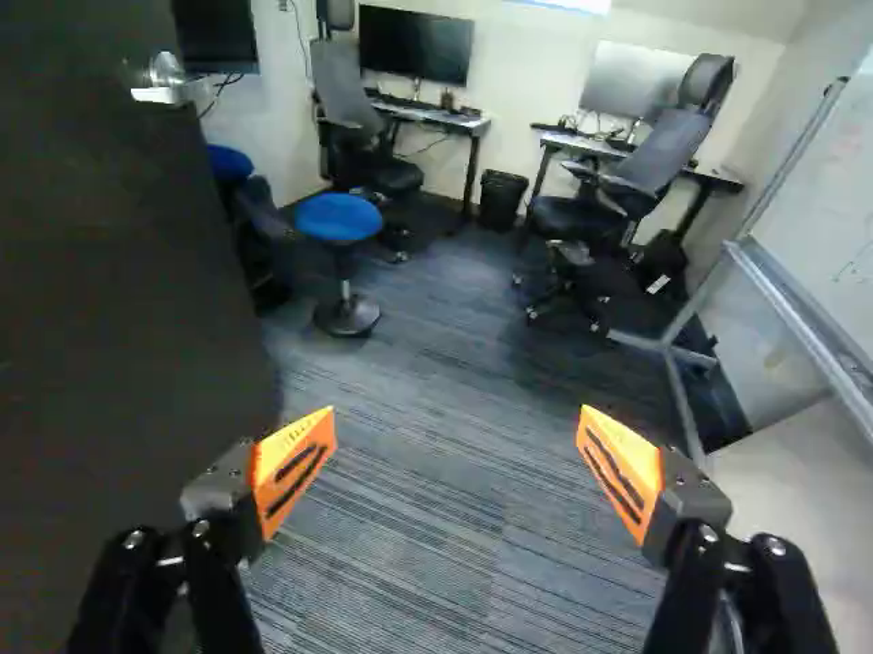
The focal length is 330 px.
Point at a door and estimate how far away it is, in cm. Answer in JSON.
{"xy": [122, 301], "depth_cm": 48.4}
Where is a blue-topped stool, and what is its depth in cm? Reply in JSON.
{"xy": [337, 217], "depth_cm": 123.9}
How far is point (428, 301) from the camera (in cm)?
182.7
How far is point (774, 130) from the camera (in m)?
1.700
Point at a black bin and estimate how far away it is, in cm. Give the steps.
Position in the image: (504, 200)
Endpoints: (480, 195), (518, 206)
Apparent span = √((518 − 480)² + (206 − 195)²) = 40 px
True span ≈ 31.3 cm
Depth = focal length × true span / apparent span = 330 × 31.3 / 40 = 258.2 cm
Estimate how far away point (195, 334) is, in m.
0.666
